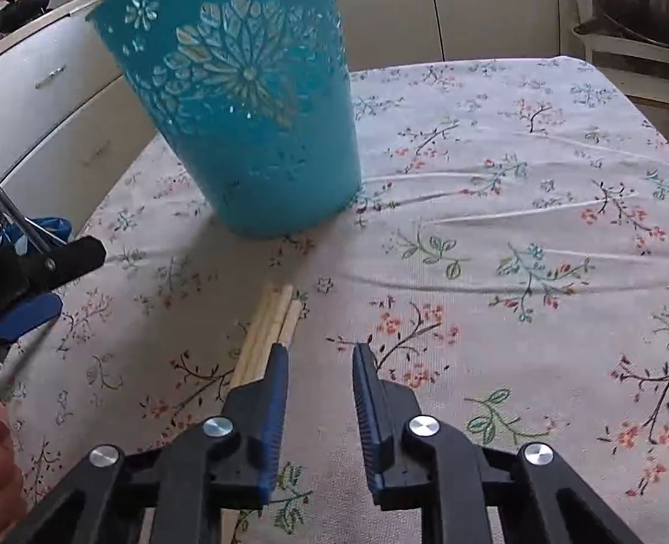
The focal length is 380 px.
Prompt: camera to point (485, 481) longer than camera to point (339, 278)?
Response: no

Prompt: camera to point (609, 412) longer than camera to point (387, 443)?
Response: yes

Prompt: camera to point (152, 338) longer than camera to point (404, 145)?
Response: no

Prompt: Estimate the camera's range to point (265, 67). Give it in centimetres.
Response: about 14.2cm

